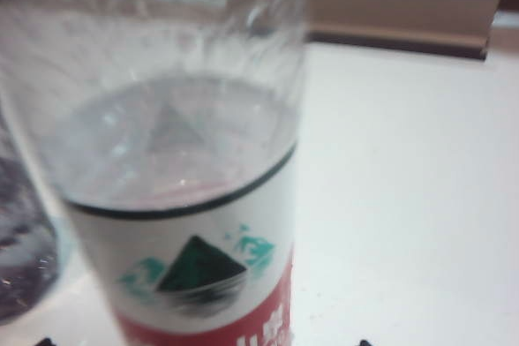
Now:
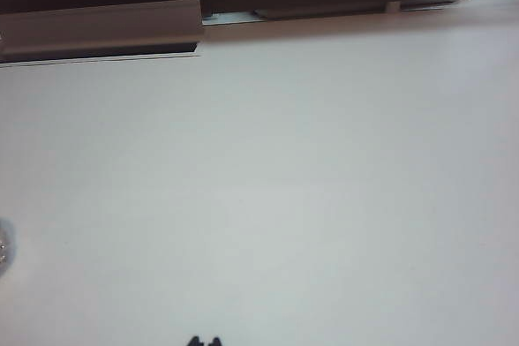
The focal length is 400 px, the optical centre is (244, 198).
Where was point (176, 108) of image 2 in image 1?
[491, 152]
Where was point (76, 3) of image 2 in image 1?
out of view
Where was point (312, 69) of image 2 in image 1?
out of view
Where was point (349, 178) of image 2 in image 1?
out of view
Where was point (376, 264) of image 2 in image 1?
out of view
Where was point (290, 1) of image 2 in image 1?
out of view
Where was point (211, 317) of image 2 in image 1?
out of view
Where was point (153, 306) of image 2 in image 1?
out of view
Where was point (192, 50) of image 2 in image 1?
[483, 59]
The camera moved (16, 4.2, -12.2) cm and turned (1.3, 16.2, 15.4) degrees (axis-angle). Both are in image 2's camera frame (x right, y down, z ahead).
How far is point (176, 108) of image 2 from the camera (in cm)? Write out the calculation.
In image 1: (491, 152)
Lens distortion: small
Corrected for the turn = (491, 152) rotated by (-1.3, -16.2, -15.4) degrees = (339, 123)
Parallax in x = 339 - 176 = 163 px
Pixels from centre = 339 - 244 = 95 px
Depth = (focal length * move right - pixels from centre * move ahead) / parallax = (400 * 16 - 95 * (-12.2)) / 163 = (6400 - (-1159)) / 163 = 7559 / 163 = 46.4 cm
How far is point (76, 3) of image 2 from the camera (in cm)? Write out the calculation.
In image 1: out of view, so can't triangulate
Depth by eye: about 70.1 cm
